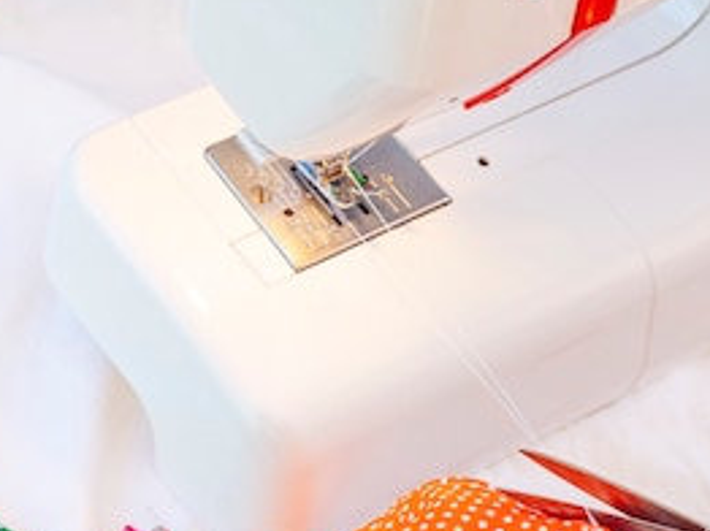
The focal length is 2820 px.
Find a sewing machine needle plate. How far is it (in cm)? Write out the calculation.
Pixel: (323, 196)
Edges: (231, 190), (445, 201)
Size in the image = sqrt((445 - 231)^2 + (201 - 190)^2) = 214 px
Actual size ≈ 8.2 cm
Depth = focal length * actual size / size in the image = 2820 * 8.2 / 214 = 108.1 cm
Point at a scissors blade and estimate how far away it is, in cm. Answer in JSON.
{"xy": [632, 529], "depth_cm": 107.4}
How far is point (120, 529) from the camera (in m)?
1.15
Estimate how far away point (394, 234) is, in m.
1.09
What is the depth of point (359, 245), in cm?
108.0
